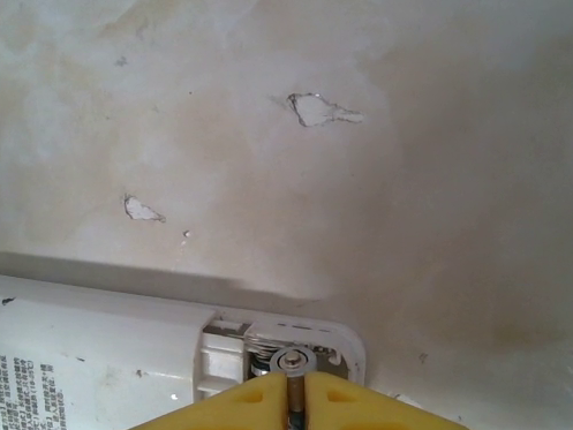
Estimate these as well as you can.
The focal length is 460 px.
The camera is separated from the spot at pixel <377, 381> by 106 mm.
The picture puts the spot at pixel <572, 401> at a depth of 94 mm.
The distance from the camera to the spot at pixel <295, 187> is 104 mm.
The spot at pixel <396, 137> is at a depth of 95 mm.
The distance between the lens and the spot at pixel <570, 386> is 94 mm.
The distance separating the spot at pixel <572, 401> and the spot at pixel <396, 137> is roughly 68 mm.
